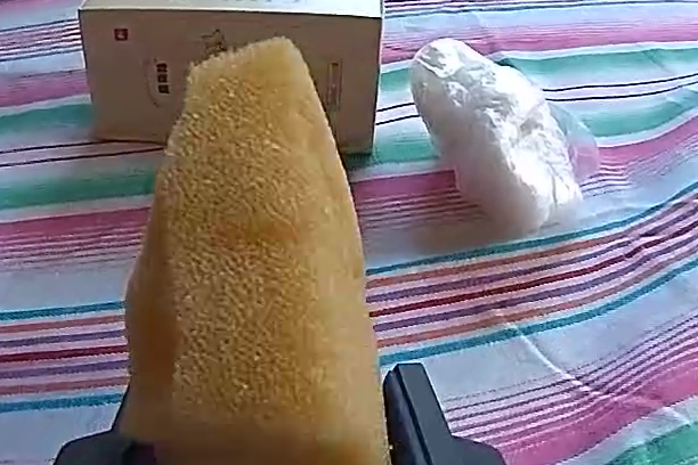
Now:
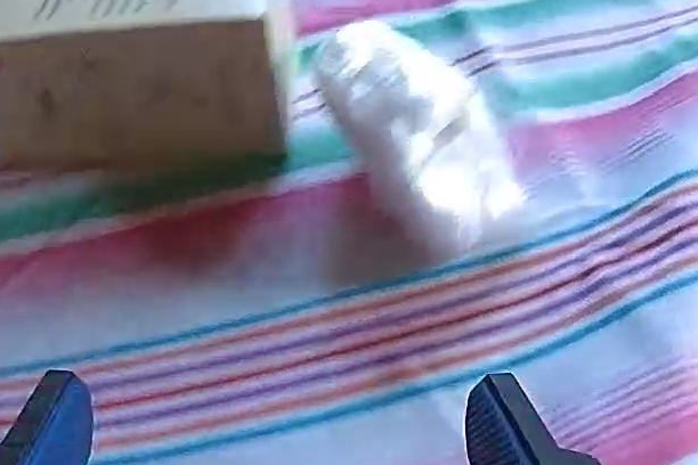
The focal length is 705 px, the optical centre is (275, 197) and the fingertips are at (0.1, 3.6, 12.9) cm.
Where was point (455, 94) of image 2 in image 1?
[531, 99]
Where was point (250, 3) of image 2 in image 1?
[368, 7]
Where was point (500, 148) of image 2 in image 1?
[562, 150]
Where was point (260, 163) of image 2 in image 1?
[348, 157]
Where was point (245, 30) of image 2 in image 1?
[365, 28]
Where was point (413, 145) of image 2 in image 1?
[503, 130]
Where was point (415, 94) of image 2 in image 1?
[502, 93]
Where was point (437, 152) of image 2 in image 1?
[521, 139]
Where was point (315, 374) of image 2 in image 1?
[413, 318]
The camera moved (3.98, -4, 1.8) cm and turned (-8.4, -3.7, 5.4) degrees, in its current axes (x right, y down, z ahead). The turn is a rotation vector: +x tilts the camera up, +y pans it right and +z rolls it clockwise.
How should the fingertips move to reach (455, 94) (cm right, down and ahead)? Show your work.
In image 1: (531, 99)
Lens distortion: noticeable, but triangulation still works here
With the camera's turn undone = (531, 99) rotated by (8.4, 3.7, -5.4) degrees = (578, -41)
Disparity in y = -41 - 94 = -135 px
Pixels from centre = -41 - 197 = -238 px
Depth = (focal length · move down - pixels from centre · move ahead) / disparity = (705 · (-4) - (-238) · 1.8) / (-135) = (-2820 - (-428.4)) / (-135) = -2391.6 / (-135) = 17.7 cm
Right of the camera ≈ 4.7 cm
Down from the camera ≈ -2.7 cm
Offset = (right, down, depth) - fingertips = (4.7, -2.7, 17.7) - (0.1, 3.6, 12.9) = (4.6, -6.3, 4.8) cm
Between the fingers? no
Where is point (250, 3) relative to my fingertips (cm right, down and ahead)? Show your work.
In image 1: (368, 7)
Lens distortion: small
With the camera's turn undone = (368, 7) rotated by (8.4, 3.7, -5.4) degrees = (396, -123)
Disparity in x = 396 - 250 = 146 px
Pixels from centre = 396 - 275 = 121 px
Depth = (focal length · move right - pixels from centre · move ahead) / disparity = (705 · 3.98 - 121 · 1.8) / 146 = (2805.9 - 217.8) / 146 = 2588.1 / 146 = 17.7 cm
Right of the camera = (x - centre x) · depth / focal length = (250 - 275) · 17.7 / 705 = -0.6 cm
Down from the camera = (y - centre y) · depth / focal length = (3 - 197) · 17.7 / 705 = -4.9 cm
Offset = (right, down, depth) - fingertips = (-0.6, -4.9, 17.7) - (0.1, 3.6, 12.9) = (-0.7, -8.5, 4.8) cm
Between the fingers? no
